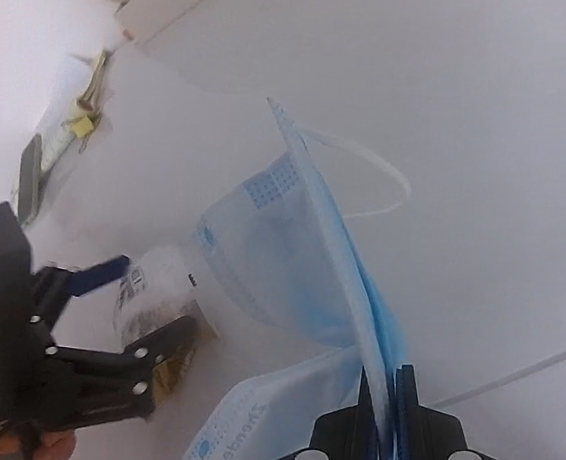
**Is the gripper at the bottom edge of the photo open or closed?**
It is closed, with its jaws pinched together on something thin.

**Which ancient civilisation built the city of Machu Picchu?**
The Inca

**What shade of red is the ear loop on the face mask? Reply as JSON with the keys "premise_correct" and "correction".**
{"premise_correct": false, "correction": "The ear loop is white, not red."}

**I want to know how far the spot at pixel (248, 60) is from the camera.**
approx. 0.445 meters

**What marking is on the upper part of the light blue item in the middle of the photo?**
A patch of small darker blue squares

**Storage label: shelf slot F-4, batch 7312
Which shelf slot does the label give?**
The label gives shelf slot F-4.

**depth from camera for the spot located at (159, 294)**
approx. 0.287 meters

